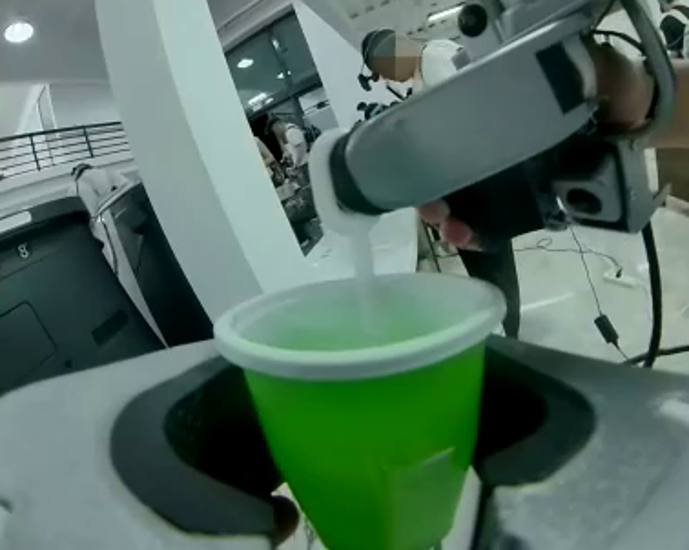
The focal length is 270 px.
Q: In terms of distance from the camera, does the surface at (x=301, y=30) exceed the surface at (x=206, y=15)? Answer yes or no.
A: Yes.
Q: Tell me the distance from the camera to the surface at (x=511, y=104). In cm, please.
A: About 5.4 centimetres.
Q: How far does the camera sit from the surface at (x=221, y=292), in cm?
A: About 67.1 centimetres.
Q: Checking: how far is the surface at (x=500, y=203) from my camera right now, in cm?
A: About 11.7 centimetres.
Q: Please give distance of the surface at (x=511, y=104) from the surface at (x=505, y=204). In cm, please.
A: About 7.4 centimetres.
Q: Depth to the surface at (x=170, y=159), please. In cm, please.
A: About 51.8 centimetres.
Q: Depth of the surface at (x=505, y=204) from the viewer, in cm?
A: About 11.8 centimetres.
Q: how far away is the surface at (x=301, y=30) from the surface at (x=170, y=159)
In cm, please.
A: About 469.7 centimetres.
